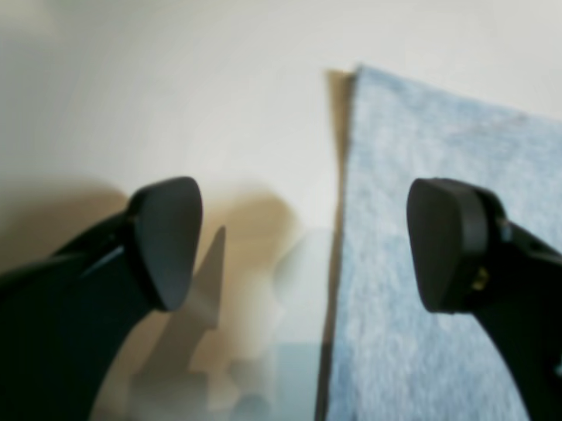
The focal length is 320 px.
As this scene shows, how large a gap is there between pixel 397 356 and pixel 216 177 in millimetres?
122

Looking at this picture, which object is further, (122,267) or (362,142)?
(362,142)

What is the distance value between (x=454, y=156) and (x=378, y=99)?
0.05 meters

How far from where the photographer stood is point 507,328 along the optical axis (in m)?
0.07

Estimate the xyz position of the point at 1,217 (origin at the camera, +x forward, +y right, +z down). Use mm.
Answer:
(149, -121, 3)

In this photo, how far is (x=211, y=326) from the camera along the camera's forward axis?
0.15 meters

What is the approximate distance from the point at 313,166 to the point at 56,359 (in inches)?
4.98

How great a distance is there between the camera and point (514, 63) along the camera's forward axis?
0.18m

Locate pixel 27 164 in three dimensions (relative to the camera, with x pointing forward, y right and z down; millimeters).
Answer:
(154, -114, -21)

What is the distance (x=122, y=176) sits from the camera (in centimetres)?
15.6

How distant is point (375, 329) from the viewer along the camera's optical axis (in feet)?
0.48

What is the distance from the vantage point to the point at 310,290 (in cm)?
15.0

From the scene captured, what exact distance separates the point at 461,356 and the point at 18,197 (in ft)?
0.72

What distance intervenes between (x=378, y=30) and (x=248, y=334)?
181 mm

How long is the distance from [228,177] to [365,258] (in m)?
0.08

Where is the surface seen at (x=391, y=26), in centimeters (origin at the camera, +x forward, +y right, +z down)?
(18.4, 6.6, -11.0)

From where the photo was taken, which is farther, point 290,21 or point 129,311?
point 290,21

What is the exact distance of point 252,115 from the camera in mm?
166

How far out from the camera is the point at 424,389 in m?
0.14

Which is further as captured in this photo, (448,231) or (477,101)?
(477,101)

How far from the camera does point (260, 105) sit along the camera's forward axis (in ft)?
0.55
